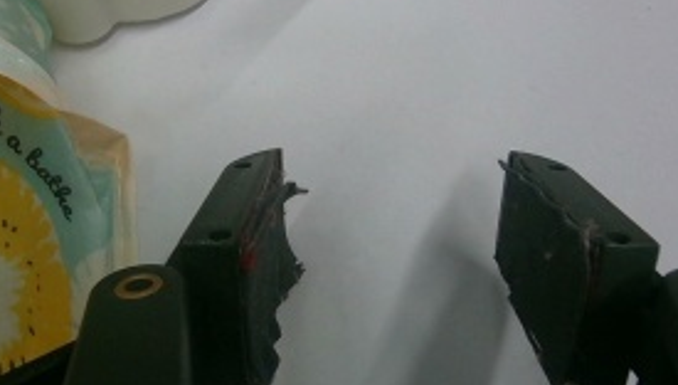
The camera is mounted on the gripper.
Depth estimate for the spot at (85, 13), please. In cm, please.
12.4 cm
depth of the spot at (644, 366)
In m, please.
0.068 m
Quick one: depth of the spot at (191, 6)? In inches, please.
5.6 in
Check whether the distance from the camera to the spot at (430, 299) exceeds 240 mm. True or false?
False
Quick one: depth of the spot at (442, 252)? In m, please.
0.115 m
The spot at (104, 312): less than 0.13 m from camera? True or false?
True
